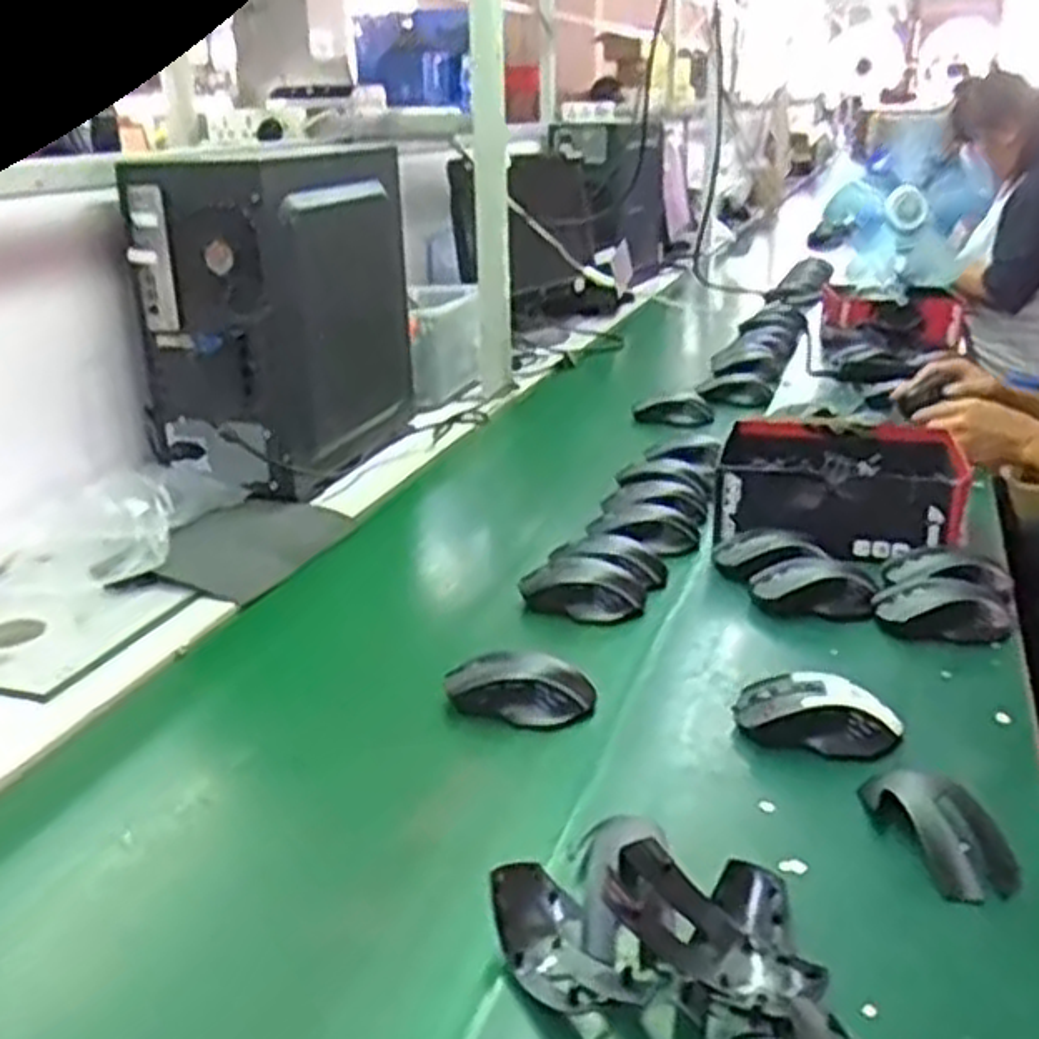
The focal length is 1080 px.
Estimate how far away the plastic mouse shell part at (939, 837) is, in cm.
67.8
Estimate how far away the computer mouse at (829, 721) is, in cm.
79.6
